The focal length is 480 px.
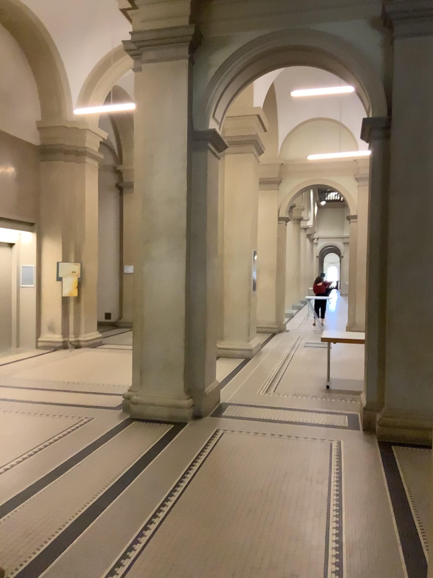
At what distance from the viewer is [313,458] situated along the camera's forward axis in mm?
4176

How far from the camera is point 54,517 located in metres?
3.15

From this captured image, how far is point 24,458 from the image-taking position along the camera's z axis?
4.07 m

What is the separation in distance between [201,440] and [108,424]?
103 centimetres

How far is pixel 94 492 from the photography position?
3.51 meters

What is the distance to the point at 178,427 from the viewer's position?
4930mm

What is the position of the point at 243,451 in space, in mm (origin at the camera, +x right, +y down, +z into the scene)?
(251, 1516, 4328)

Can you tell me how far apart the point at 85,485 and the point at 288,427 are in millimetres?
2159

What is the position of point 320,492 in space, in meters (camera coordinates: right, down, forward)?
(0.77, 1.54, 3.55)

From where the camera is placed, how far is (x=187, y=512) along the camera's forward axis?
323 cm

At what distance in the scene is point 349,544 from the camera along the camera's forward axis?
289cm

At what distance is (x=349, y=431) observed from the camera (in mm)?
4832

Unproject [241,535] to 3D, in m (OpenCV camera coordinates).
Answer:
(0.16, 1.55, 2.96)

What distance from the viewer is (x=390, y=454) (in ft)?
14.0
